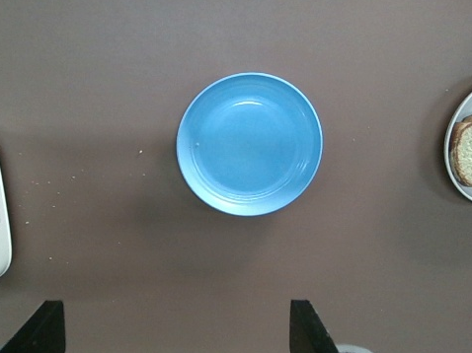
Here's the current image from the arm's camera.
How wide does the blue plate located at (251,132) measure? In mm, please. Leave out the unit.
197
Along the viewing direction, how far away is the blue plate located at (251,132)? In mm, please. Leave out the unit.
530
